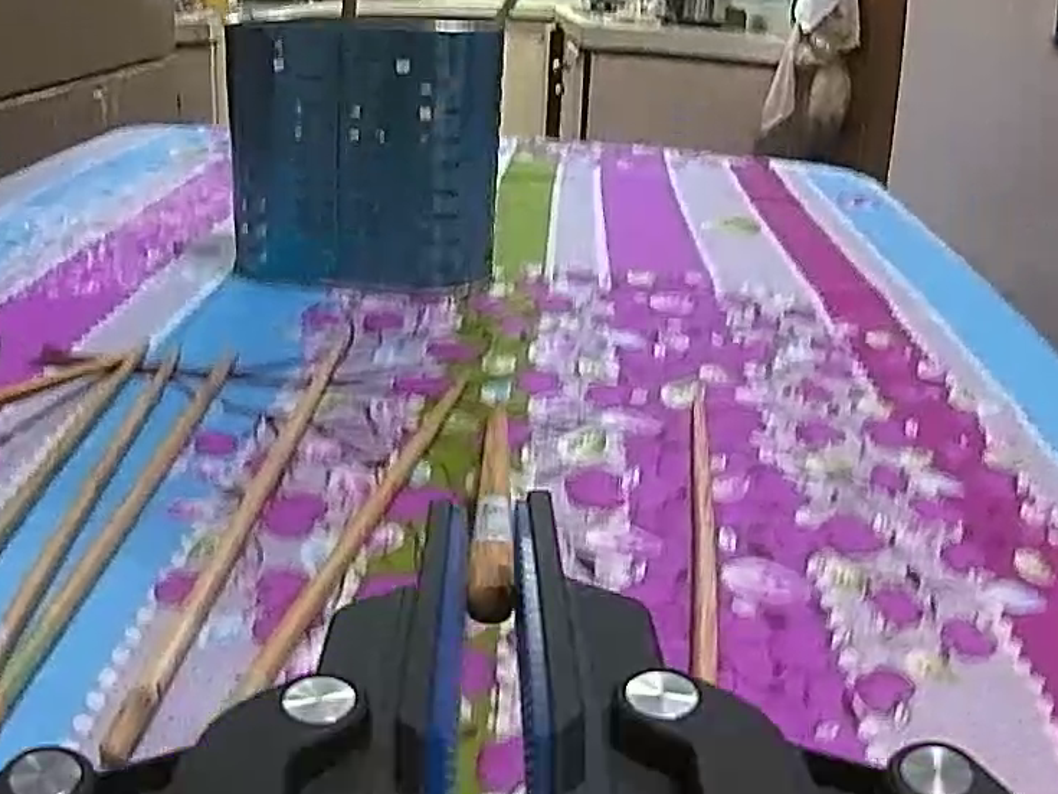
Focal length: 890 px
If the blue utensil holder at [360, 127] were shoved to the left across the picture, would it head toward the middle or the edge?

The edge

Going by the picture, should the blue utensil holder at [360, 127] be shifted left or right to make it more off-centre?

Left

